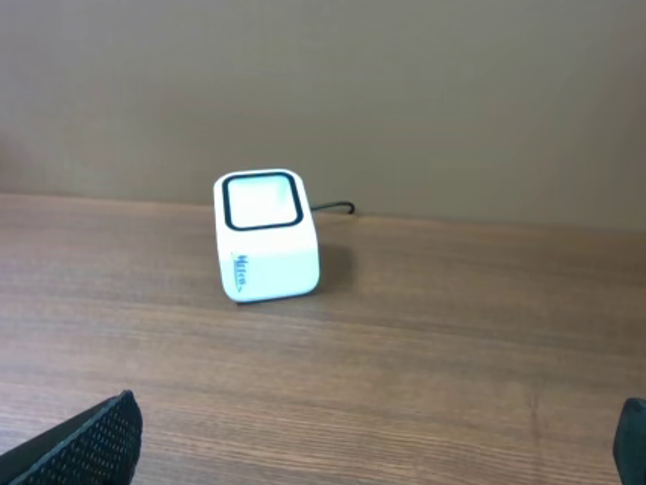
Can you tell me whether the white scanner at (x=266, y=234) or point (x=186, y=12) is closer to the camera?
=> the white scanner at (x=266, y=234)
Checking: how far is point (x=164, y=202) from my camera right now? Measure in inches. A rough figure will do.
=> 27 inches
Work out whether point (x=73, y=31) or point (x=345, y=467) is the more distant one.
=> point (x=73, y=31)
point (x=458, y=447) further than 7 inches from cam
=> yep
Estimate how far from the lens point (x=599, y=19) is. Measure in inches. A rough figure will do.
=> 18 inches
How far is point (x=564, y=234) from me, looking through this camera? Measure in inches. A rough figure will do.
=> 22 inches
what's the real distance the white scanner at (x=266, y=234) to point (x=599, y=19)
Measure in inches. A rough figure will do.
=> 16 inches
